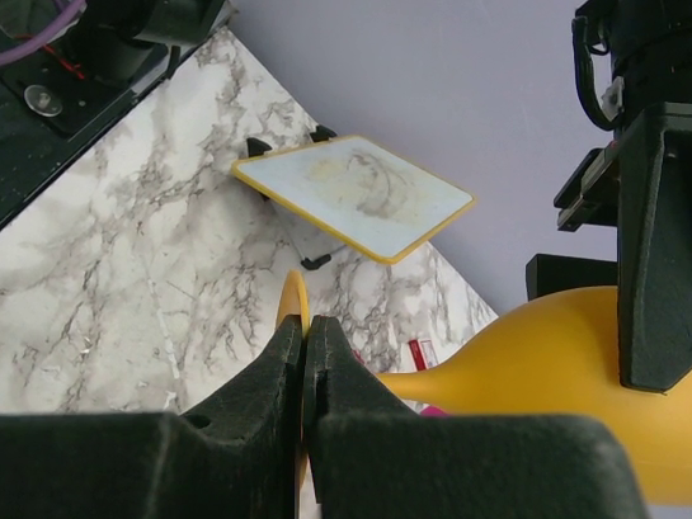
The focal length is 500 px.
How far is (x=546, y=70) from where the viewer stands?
0.682 meters

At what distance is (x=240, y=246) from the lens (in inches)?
20.88

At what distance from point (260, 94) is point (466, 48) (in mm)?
286

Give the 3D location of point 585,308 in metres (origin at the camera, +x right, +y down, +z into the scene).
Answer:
(0.082, 0.017, 0.171)

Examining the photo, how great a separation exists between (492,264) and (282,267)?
0.499m

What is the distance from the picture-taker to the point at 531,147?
763 millimetres

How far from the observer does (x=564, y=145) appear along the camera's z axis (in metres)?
0.750

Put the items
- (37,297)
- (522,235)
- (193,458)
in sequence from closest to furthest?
1. (193,458)
2. (37,297)
3. (522,235)

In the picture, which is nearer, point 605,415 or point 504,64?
point 605,415

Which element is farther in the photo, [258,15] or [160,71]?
[258,15]

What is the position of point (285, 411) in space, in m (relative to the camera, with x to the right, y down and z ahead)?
(-0.010, 0.024, 0.078)

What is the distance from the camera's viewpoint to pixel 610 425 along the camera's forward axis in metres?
0.153

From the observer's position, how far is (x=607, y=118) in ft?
0.768

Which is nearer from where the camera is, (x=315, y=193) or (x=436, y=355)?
(x=315, y=193)

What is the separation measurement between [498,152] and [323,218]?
398 millimetres

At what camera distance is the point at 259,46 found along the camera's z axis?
0.729 meters

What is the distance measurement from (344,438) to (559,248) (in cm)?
92.3

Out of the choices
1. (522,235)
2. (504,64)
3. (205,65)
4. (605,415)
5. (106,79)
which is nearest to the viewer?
(605,415)

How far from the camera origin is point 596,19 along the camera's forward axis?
25.2 cm

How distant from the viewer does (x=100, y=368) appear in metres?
0.371

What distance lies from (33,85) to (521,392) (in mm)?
456

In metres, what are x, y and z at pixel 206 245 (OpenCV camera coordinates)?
(-0.140, -0.014, 0.497)

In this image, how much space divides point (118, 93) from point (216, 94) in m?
0.144
